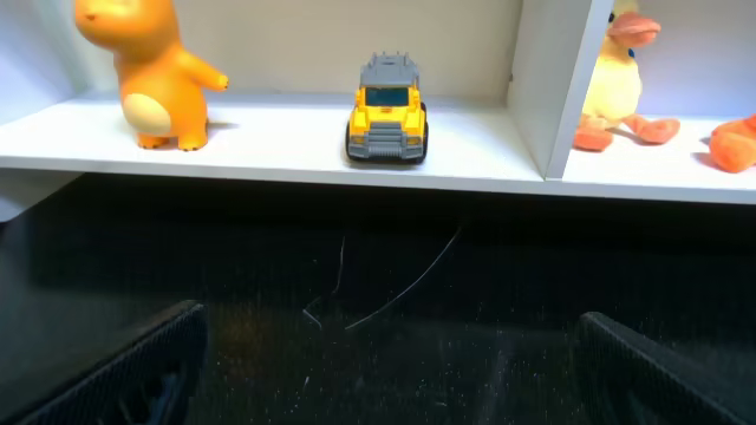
In this image, is the yellow truck narrower than 100 mm? Answer: yes
From this vantage point, how far off is the orange toy at pixel column 734, row 136? In mm, please. Answer: 277 mm, roughly.
Who's farther from the camera here, the yellow plush duck or the yellow truck? Answer: That would be the yellow plush duck.
